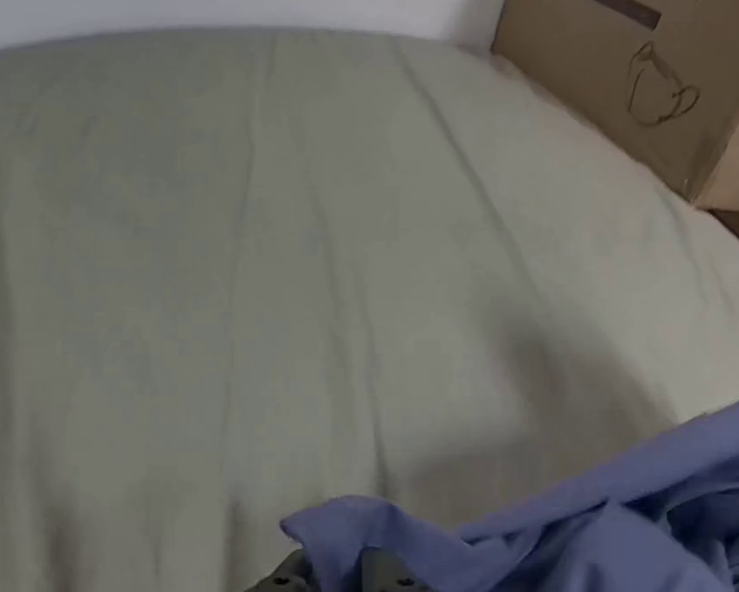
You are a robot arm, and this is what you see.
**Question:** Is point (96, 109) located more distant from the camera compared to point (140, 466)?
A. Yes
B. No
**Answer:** A

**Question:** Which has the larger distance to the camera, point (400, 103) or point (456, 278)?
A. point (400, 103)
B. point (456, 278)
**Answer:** A

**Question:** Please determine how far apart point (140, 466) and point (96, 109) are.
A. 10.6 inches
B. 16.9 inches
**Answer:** B

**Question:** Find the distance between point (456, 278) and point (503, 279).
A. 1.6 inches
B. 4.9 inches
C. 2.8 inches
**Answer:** A

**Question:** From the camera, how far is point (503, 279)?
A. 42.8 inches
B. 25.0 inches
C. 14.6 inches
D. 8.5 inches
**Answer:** C

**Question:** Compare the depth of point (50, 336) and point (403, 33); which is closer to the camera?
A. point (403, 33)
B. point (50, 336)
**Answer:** B

